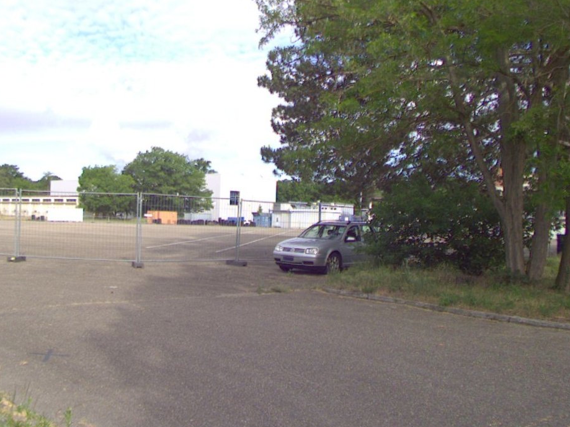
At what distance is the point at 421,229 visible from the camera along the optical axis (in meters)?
14.7

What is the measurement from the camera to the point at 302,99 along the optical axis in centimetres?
2113

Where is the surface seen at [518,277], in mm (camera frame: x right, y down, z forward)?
(4687, 1277, 13635)

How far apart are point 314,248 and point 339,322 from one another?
7676mm

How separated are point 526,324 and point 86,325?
6904 millimetres

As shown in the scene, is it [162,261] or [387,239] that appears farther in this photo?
[162,261]

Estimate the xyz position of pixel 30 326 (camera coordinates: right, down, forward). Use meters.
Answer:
(-3.20, 1.38, 7.35)

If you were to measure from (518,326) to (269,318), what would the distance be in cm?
394

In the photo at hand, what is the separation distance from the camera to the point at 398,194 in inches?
558

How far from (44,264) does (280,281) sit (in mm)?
6138

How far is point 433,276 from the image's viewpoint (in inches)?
501

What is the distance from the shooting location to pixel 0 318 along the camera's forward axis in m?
7.78

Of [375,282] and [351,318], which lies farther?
[375,282]

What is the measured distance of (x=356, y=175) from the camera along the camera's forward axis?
21520mm

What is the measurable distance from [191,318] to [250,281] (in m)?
5.75

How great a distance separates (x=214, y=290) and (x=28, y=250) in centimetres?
1088

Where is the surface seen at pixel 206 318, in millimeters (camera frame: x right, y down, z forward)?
(-1124, 1435, 8689)

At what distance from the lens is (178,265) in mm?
17111

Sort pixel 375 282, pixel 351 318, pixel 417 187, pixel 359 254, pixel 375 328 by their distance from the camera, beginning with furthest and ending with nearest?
1. pixel 359 254
2. pixel 417 187
3. pixel 375 282
4. pixel 351 318
5. pixel 375 328

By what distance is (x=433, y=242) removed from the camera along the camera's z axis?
50.0 ft

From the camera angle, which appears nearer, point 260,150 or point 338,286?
point 338,286

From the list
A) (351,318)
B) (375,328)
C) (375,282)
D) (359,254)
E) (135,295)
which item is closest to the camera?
(375,328)

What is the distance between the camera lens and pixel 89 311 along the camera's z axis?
8.77m
